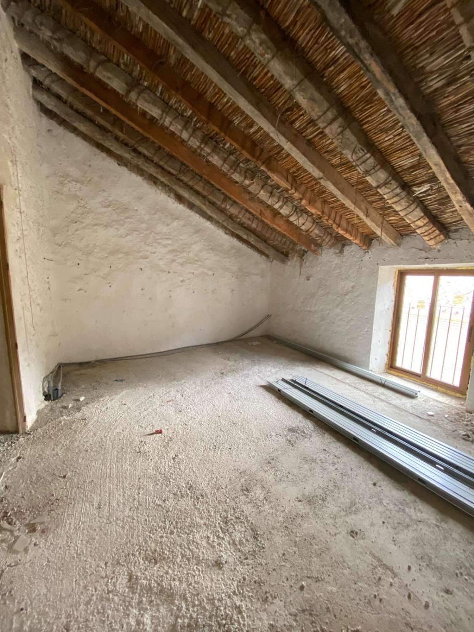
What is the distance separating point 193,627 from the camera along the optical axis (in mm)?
909

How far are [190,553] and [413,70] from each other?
2.73 meters

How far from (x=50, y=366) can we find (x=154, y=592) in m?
2.55

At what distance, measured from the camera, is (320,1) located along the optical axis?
1.14 metres

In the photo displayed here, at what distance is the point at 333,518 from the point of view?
1354 mm

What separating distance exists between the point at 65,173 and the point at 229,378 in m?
3.18

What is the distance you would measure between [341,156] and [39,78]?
278cm

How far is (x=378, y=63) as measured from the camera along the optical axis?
126 centimetres

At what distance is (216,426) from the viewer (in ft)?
7.00

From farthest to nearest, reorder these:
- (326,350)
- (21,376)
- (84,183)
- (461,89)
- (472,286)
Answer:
(326,350) → (84,183) → (472,286) → (21,376) → (461,89)

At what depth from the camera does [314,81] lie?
1.54 meters

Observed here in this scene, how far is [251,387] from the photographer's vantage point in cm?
287

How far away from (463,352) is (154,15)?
3.75 m

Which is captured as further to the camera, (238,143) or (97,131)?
(97,131)

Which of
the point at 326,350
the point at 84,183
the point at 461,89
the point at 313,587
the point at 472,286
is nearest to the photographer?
the point at 313,587

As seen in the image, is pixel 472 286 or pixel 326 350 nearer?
pixel 472 286

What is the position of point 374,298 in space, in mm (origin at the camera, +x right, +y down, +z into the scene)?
(1784, -232, 3260)

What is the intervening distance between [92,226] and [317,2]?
10.2 ft

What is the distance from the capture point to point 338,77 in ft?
5.00

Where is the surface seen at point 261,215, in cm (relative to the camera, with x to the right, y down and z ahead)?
(30, -124, 311)

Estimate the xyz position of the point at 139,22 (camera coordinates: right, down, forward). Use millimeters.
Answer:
(-615, -1856, 1590)

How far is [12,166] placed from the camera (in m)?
1.96

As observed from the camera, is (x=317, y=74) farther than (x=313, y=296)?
No
